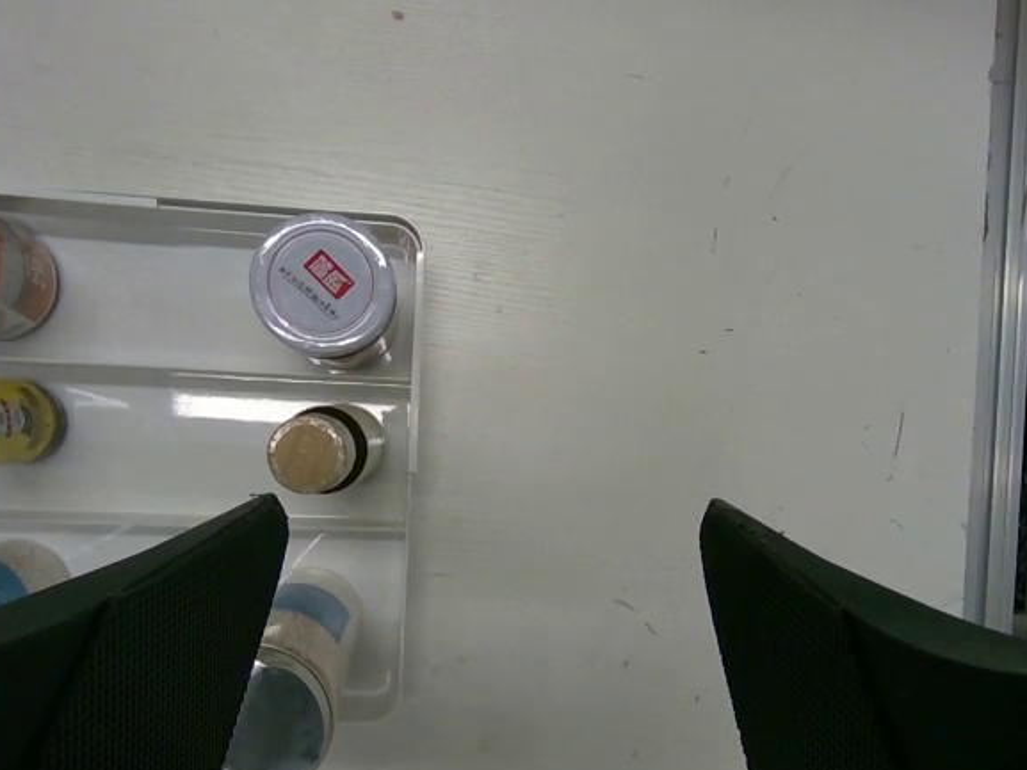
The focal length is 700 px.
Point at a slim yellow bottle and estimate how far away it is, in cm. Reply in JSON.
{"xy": [8, 422], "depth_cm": 31.9}
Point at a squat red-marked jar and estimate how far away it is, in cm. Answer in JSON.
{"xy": [4, 274], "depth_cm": 31.7}
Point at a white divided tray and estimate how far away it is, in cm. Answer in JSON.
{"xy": [173, 383], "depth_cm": 38.0}
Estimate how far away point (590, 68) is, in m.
0.417
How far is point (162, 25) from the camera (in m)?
0.382
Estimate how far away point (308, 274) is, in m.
0.298
